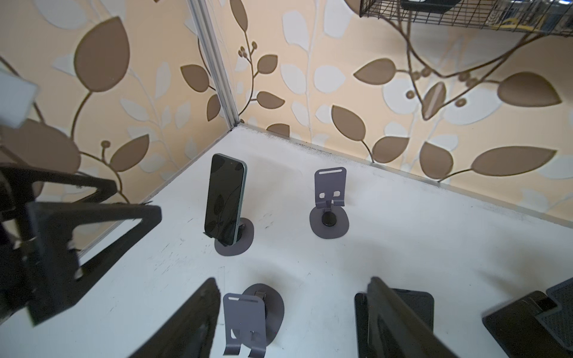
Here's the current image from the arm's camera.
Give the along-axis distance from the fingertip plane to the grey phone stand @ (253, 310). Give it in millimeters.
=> around 100 millimeters
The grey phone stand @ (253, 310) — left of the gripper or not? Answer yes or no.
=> yes
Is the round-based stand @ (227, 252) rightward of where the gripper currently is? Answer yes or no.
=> no
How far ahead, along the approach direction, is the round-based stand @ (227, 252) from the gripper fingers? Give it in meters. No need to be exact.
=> around 0.23 meters
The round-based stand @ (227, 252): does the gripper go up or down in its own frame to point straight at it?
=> down
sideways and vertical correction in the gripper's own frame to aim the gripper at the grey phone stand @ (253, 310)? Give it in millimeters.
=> 51 millimeters to the left, then 184 millimeters down
